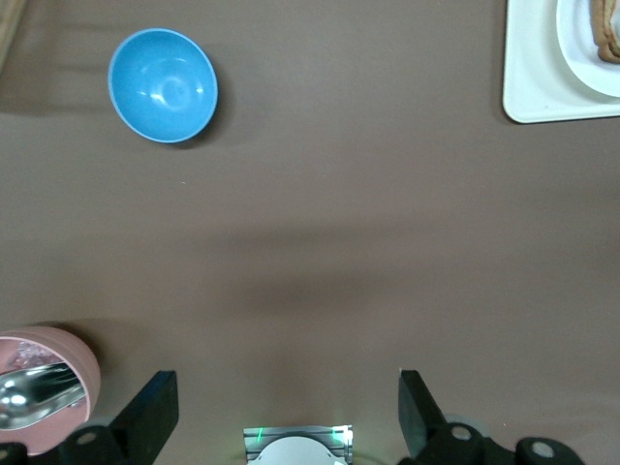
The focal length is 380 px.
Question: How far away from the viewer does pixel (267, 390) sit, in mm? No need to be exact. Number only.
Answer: 641

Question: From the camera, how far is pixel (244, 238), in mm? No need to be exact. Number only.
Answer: 570

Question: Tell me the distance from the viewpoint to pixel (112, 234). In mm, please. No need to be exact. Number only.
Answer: 565

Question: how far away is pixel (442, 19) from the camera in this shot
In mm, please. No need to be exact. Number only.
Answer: 494

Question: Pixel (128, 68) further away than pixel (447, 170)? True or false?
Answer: false

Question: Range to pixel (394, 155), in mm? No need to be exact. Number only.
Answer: 540

